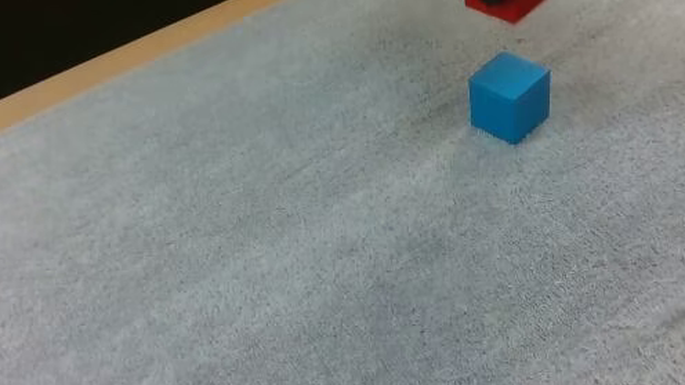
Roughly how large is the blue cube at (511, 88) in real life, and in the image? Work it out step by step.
Physical span ≈ 5.6 cm
Edges: (493, 135), (524, 58)
Apparent span = √((524 - 493)² + (135 - 58)²) = 83 px
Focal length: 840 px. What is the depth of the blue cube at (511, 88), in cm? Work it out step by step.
Depth = focal length × physical span / apparent span = 840 × 5.6 / 83 = 56.7 cm
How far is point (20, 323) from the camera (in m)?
0.51
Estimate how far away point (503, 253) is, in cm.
50.8
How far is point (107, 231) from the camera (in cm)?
56.0
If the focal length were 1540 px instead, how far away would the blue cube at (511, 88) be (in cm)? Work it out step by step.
Depth = focal length × physical span / apparent span = 1540 × 5.6 / 83 = 103.9 cm
